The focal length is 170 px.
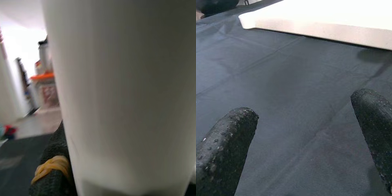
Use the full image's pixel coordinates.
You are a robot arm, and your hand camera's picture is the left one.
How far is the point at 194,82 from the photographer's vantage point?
0.047 meters

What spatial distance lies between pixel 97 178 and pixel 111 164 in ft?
0.035

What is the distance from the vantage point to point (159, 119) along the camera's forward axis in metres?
0.051

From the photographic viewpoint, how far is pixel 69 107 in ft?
0.194

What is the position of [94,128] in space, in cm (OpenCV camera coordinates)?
(-0.1, 1.1, 5.6)

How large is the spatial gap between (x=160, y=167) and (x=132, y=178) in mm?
11

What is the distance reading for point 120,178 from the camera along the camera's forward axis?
0.207ft

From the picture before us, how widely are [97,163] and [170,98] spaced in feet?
0.119

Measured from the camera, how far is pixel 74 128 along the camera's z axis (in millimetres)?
62

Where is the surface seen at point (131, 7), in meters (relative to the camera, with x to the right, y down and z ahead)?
(0.008, -0.023, 0.041)

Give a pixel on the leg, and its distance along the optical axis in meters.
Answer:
(133,94), 0.049 meters

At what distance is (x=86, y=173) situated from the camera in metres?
0.068

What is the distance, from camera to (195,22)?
0.135ft

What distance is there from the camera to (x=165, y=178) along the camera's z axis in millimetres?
63

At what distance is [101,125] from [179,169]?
3.6 centimetres
